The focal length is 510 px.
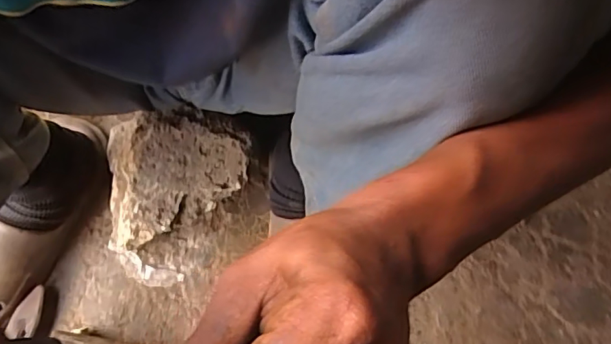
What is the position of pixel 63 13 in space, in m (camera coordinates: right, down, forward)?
(-0.142, -0.093, 0.297)

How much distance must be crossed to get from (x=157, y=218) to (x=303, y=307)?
419mm

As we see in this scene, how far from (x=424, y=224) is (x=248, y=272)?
0.085 m

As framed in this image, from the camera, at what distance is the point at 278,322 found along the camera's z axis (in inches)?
6.70

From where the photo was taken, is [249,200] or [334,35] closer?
[334,35]

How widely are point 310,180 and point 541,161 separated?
0.247 meters

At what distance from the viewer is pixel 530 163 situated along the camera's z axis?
0.259m

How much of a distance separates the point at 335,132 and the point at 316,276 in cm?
16.3

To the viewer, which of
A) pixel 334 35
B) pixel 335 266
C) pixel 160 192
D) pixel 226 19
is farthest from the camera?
pixel 160 192

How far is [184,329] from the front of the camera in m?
0.593

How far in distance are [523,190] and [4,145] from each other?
375mm

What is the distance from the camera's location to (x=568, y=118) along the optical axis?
258 mm

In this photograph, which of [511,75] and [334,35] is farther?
[334,35]

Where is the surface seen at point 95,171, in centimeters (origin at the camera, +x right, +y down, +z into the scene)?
(-26.8, 0.0, 64.5)

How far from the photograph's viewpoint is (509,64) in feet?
0.724

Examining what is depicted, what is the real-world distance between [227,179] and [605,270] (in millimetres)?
494

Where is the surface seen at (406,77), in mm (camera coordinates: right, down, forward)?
(50, -46, 248)

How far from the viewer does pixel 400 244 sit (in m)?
0.224

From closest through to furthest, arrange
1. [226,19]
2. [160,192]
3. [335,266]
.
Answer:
1. [335,266]
2. [226,19]
3. [160,192]

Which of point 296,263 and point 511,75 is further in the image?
point 511,75

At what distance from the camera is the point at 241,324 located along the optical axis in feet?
0.648

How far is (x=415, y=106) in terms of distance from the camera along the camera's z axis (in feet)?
0.853

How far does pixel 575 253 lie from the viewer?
2.141 ft
